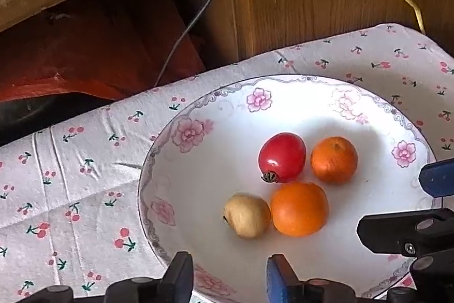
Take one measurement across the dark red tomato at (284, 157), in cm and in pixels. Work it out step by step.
Actual size ≈ 3.0 cm
Edges: (258, 157), (305, 157)
Apparent size = 305 − 258 = 47 px
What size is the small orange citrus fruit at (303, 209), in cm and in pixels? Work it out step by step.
Actual size ≈ 3.3 cm
Edges: (271, 209), (328, 209)
Apparent size = 328 − 271 = 57 px
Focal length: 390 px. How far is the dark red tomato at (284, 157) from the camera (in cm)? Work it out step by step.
Distance = focal length × actual size / apparent size = 390 × 3.0 / 47 = 24.9 cm
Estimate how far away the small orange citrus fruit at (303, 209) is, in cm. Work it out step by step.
Distance = focal length × actual size / apparent size = 390 × 3.3 / 57 = 22.6 cm
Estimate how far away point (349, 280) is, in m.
0.20
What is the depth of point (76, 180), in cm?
27.3
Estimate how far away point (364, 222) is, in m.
0.17
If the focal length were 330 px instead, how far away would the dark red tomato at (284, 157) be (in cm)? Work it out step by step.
Distance = focal length × actual size / apparent size = 330 × 3.0 / 47 = 21.1 cm
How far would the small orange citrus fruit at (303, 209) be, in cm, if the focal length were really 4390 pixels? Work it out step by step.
Distance = focal length × actual size / apparent size = 4390 × 3.3 / 57 = 254.2 cm
